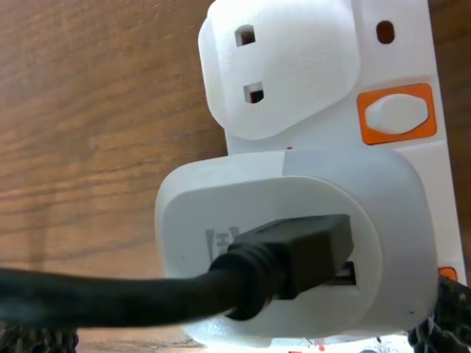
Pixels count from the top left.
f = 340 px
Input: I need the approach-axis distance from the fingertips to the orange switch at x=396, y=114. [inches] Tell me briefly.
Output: The approach-axis offset between the TCP and the orange switch at x=396, y=114 is 1.0 inches.
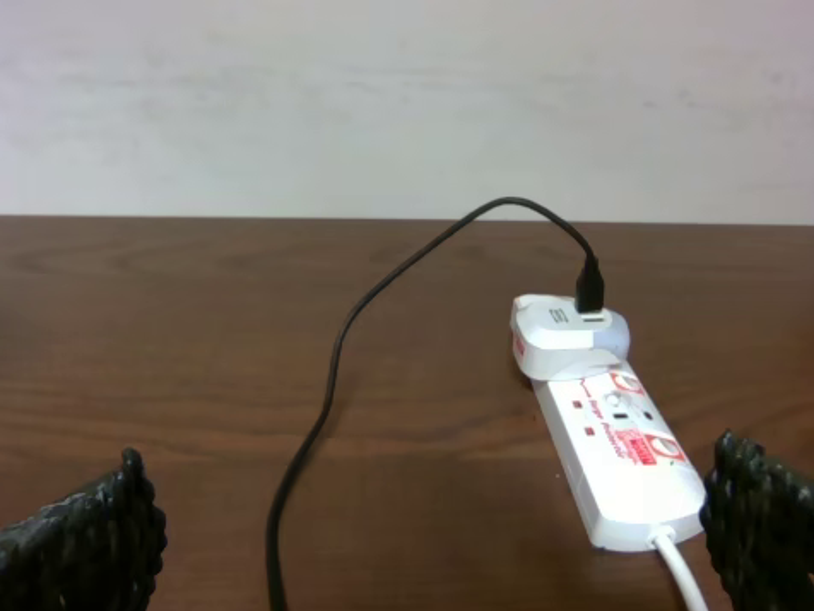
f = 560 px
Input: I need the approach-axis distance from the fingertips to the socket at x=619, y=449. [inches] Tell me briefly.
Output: The approach-axis offset between the TCP and the socket at x=619, y=449 is 6.6 inches.
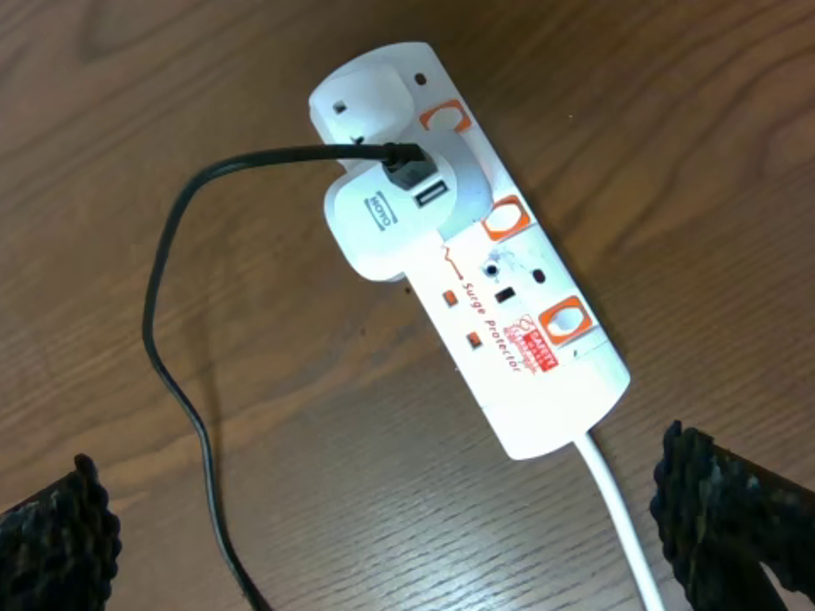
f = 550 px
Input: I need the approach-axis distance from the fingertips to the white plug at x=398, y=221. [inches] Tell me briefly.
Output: The approach-axis offset between the TCP and the white plug at x=398, y=221 is 5.9 inches.
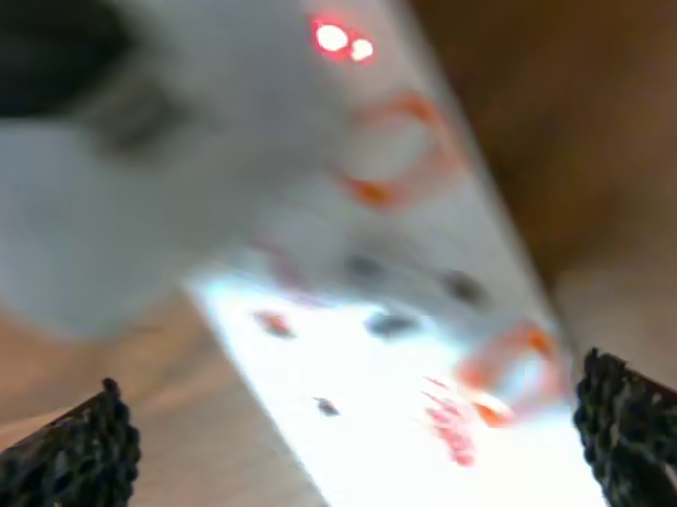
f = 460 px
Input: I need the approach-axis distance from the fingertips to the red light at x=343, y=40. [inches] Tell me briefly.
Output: The approach-axis offset between the TCP and the red light at x=343, y=40 is 0.8 inches.
